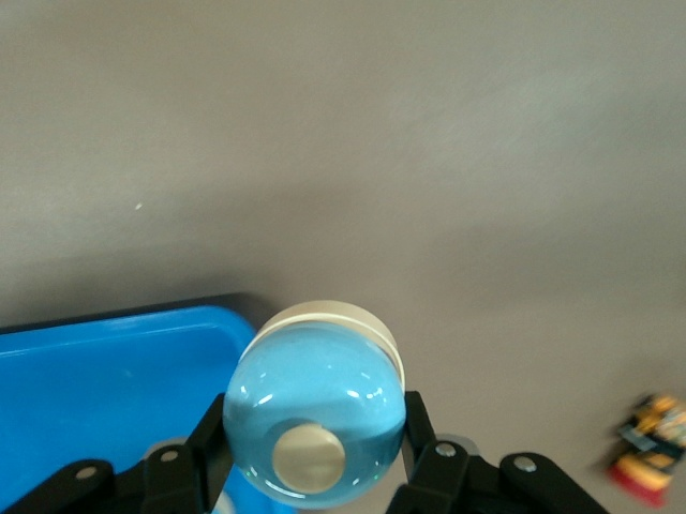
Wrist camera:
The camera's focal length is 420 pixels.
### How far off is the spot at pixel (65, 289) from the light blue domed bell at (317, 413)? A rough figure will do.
28 centimetres or so.

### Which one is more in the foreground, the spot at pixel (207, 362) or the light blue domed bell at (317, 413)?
I'd say the light blue domed bell at (317, 413).

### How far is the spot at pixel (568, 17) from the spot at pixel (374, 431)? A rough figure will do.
Around 29 centimetres.

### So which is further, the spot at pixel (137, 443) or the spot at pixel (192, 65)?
It's the spot at pixel (137, 443).

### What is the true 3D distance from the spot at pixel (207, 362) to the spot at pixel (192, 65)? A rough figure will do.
About 21 centimetres.

